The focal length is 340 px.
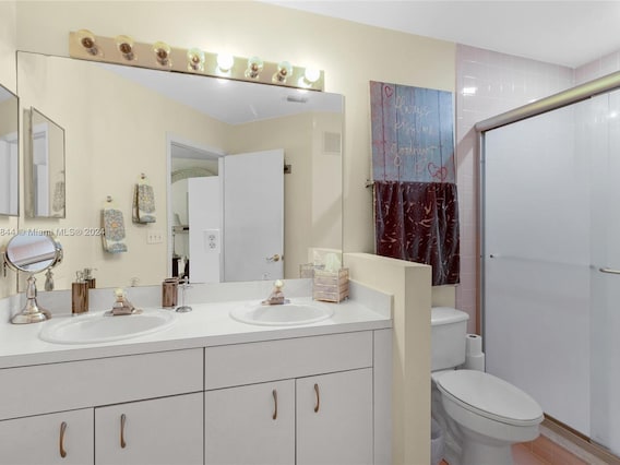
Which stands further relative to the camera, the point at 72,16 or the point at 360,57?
the point at 360,57

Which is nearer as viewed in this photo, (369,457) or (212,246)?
(369,457)

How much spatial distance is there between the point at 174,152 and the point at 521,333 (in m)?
2.41

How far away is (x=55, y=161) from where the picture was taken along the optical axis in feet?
5.11

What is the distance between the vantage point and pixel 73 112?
157 cm

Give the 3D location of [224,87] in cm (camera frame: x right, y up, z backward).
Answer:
(-45, 76, -180)

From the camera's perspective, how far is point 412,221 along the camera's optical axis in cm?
212

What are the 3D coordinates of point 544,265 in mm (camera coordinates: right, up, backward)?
(1497, -212, -2150)

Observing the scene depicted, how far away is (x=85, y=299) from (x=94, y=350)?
52 cm

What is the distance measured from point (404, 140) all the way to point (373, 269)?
899mm

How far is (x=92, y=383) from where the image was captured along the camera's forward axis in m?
1.15

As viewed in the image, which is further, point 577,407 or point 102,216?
point 577,407

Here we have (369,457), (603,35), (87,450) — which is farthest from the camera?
(603,35)

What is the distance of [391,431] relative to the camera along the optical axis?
4.95ft

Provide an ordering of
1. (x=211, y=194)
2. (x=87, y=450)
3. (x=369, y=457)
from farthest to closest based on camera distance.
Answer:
(x=211, y=194) > (x=369, y=457) > (x=87, y=450)

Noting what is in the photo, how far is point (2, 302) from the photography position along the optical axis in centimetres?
139

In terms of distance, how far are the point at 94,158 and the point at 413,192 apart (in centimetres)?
173

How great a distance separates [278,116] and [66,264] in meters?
1.28

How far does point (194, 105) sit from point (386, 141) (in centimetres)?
111

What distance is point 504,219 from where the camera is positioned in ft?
7.52

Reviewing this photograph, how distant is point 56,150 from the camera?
156 centimetres

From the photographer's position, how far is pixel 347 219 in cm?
206

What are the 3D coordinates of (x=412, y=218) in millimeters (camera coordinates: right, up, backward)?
(640, 85, -2116)
